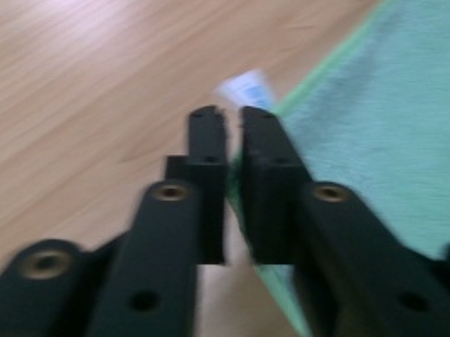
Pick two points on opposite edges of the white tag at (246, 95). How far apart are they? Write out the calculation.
Actual size ≈ 2.5 cm
Endpoints: (232, 101), (268, 87)
Size in the image = √((268 - 232)² + (101 - 87)²) = 39 px
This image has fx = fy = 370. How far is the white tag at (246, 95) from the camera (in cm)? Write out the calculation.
Depth = focal length · actual size / size in the image = 370 · 2.5 / 39 = 23.7 cm
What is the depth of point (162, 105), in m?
0.23
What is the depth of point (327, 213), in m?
0.07
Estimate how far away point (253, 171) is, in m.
0.09
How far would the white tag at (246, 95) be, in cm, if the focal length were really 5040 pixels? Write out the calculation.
Depth = focal length · actual size / size in the image = 5040 · 2.5 / 39 = 323.1 cm
